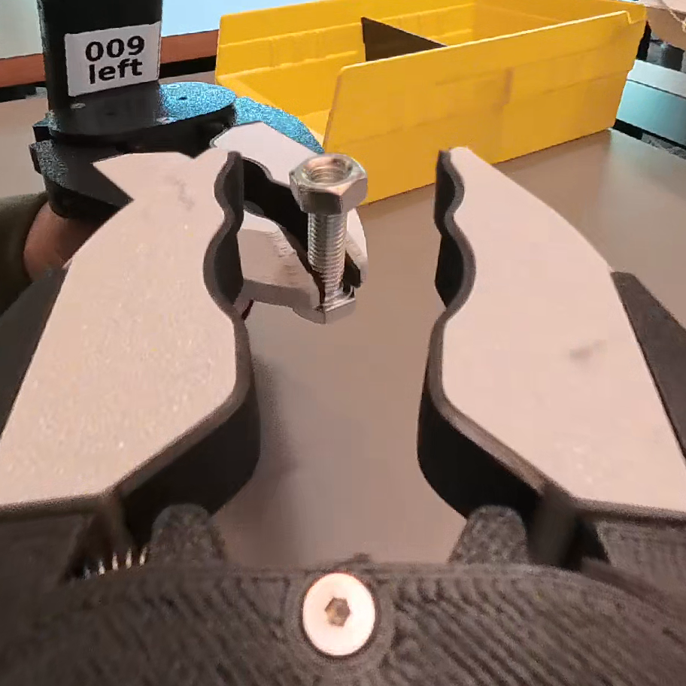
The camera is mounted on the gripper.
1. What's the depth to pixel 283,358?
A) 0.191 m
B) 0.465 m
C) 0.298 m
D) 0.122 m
C
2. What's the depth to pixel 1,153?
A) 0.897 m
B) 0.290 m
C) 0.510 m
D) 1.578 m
C
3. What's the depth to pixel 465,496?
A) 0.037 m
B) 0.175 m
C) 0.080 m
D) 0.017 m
C
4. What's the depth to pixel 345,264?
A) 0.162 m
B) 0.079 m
A
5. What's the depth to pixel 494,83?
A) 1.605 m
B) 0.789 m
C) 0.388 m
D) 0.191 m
C
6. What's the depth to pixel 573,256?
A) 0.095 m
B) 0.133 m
A
